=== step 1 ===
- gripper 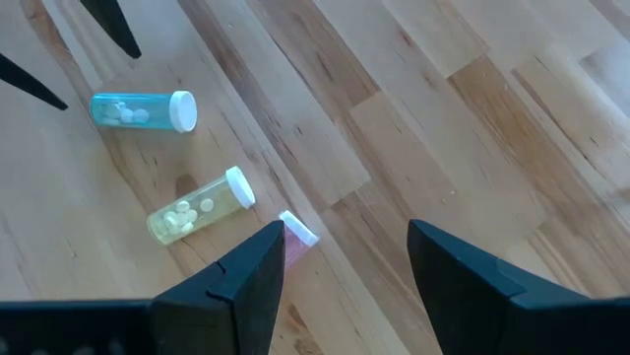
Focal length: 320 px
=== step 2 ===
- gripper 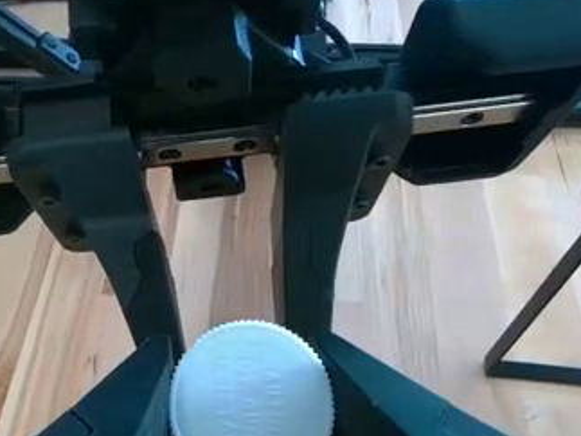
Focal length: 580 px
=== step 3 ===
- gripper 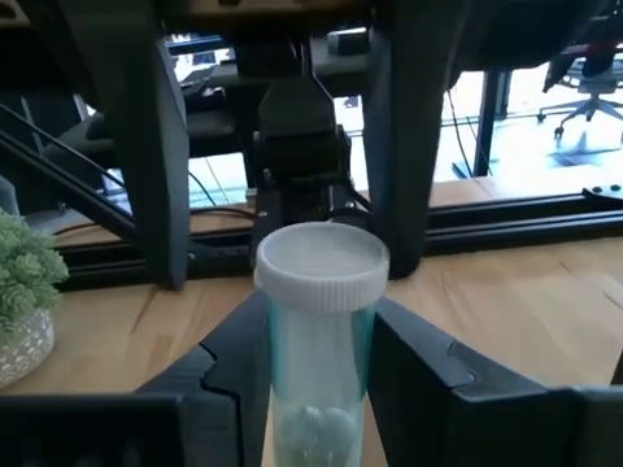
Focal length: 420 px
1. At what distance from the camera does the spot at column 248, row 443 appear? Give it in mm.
Estimated at 66 mm.
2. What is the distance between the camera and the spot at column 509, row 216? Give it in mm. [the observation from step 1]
The camera is 215 mm from the spot at column 509, row 216.
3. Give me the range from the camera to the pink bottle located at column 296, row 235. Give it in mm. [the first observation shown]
I'd say 201 mm.
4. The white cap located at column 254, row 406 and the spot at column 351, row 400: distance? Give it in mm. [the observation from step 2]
16 mm
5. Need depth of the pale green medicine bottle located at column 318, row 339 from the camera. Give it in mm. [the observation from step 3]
It's about 85 mm away.
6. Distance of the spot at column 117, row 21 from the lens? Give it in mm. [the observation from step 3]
It's about 86 mm away.
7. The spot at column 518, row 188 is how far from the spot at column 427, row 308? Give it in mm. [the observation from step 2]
Straight line: 132 mm.
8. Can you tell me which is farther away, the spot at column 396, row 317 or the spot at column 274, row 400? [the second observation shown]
The spot at column 396, row 317 is deeper.
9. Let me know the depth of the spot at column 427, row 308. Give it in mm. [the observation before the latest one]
The spot at column 427, row 308 sits about 396 mm away.
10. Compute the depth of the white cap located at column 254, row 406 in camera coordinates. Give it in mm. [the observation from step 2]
Looks like 88 mm.
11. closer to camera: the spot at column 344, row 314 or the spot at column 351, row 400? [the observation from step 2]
Looks like the spot at column 351, row 400.
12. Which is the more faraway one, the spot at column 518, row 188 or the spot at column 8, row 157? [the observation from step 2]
Looks like the spot at column 518, row 188.
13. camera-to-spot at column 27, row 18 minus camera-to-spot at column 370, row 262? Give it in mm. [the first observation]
Roughly 36 mm farther from the camera.
